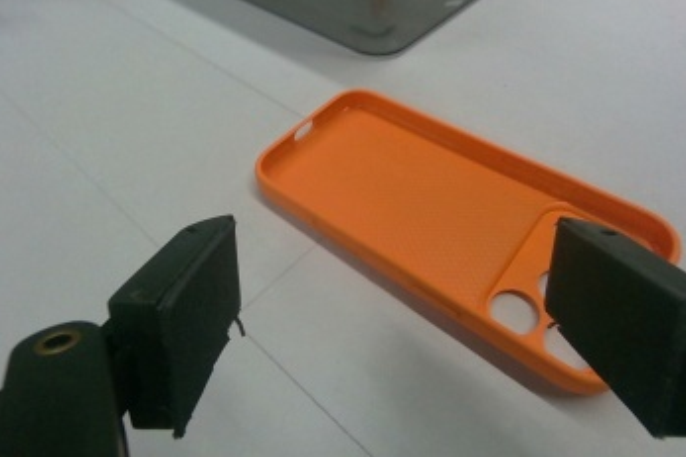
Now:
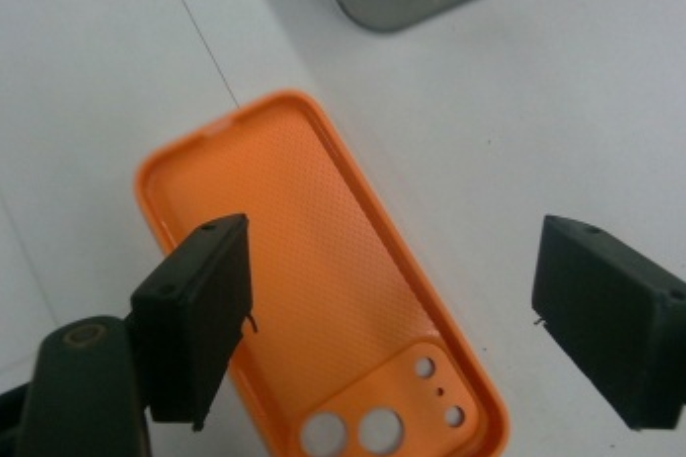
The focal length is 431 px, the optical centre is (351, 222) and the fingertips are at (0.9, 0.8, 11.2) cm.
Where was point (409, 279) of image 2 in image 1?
[515, 176]
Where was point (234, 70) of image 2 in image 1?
[289, 98]
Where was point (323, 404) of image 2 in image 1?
[495, 287]
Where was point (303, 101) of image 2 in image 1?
[365, 94]
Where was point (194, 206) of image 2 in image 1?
[313, 185]
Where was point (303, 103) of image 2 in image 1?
[365, 96]
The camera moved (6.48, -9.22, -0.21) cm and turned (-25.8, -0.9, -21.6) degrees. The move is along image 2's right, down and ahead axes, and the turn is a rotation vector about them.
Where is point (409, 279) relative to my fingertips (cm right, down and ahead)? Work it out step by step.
Same point in image 1: (515, 176)
Lens distortion: small
With the camera's turn undone = (515, 176) rotated by (25.8, 0.9, 21.6) degrees = (590, 39)
Disparity in y = 39 - 279 = -240 px
Pixels from centre = 39 - 222 = -183 px
Depth = (focal length × move down - pixels from centre × move ahead) / disparity = (431 × (-9.22) - (-183) × (-0.21)) / (-240) = (-3973.82 - 38.43) / (-240) = -4012.25 / (-240) = 16.7 cm
Right of the camera = (x - centre x) × depth / focal length = (409 - 351) × 16.7 / 431 = 2.2 cm
Down from the camera = (y - centre y) × depth / focal length = (279 - 222) × 16.7 / 431 = 2.2 cm
Offset = (right, down, depth) - fingertips = (2.2, 2.2, 16.7) - (0.9, 0.8, 11.2) = (1.3, 1.4, 5.5) cm
Between the fingers? no
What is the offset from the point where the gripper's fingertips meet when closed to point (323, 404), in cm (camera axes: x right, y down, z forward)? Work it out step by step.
Same point in image 1: (495, 287)
Lens distortion: small
With the camera's turn undone = (495, 287) rotated by (25.8, 0.9, 21.6) degrees = (506, 145)
Disparity in y = 145 - 404 = -259 px
Pixels from centre = 145 - 222 = -77 px
Depth = (focal length × move down - pixels from centre × move ahead) / disparity = (431 × (-9.22) - (-77) × (-0.21)) / (-259) = (-3973.82 - 16.17) / (-259) = -3989.99 / (-259) = 15.4 cm
Right of the camera = (x - centre x) × depth / focal length = (323 - 351) × 15.4 / 431 = -1.0 cm
Down from the camera = (y - centre y) × depth / focal length = (404 - 222) × 15.4 / 431 = 6.5 cm
Offset = (right, down, depth) - fingertips = (-1.0, 6.5, 15.4) - (0.9, 0.8, 11.2) = (-1.9, 5.7, 4.2) cm
Between the fingers? no
